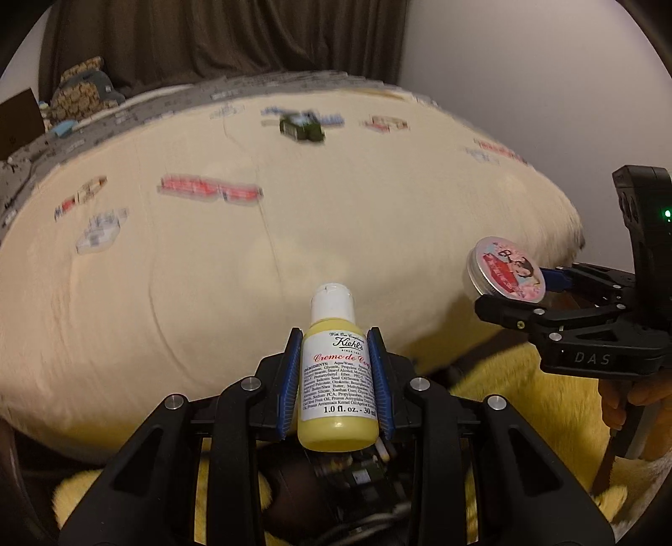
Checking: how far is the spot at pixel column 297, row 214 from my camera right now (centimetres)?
~22.7 cm
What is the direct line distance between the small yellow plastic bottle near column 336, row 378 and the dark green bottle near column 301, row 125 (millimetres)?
~358 mm
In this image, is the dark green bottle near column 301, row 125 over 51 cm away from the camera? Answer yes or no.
no
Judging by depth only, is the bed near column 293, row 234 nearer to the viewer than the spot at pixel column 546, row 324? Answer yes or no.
no
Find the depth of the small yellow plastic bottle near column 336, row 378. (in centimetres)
~8.7 cm
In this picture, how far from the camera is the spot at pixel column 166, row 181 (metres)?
~0.257 m
